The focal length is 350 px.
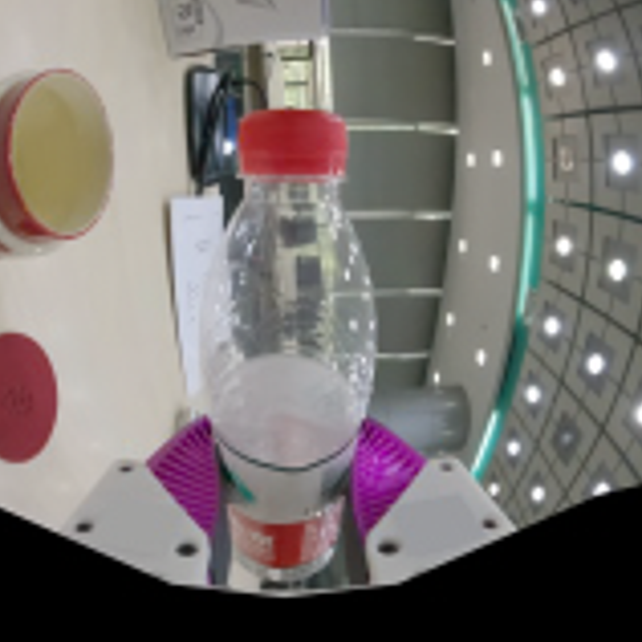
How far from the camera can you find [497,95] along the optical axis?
116.77 inches

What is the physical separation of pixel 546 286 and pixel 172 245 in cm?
324.9

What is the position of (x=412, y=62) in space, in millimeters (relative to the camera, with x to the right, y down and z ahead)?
(1376, -3467, 3816)

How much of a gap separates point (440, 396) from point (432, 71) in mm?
4583

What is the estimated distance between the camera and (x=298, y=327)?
8.4 centimetres

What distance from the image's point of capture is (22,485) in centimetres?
15.4

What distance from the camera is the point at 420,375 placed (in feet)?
22.006

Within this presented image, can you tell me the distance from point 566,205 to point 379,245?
3296 mm

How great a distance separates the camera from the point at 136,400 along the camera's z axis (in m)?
0.344

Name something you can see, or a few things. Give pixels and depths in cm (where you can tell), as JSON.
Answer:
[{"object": "open cup", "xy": [26, 164], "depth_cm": 8.4}, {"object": "clear plastic bottle", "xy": [286, 310]}, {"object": "red lid", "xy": [18, 392], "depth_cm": 16.6}]

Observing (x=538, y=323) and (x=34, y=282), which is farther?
(x=538, y=323)

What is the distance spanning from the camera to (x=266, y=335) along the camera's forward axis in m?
0.084

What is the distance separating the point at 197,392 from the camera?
1.763 feet

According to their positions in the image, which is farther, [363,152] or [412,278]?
[412,278]

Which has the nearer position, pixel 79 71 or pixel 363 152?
pixel 79 71

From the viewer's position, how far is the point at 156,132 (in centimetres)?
35.9

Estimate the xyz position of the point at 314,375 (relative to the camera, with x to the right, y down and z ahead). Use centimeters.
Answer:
(-0.1, 1.4, 8.7)

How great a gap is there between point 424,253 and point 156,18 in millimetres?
5519
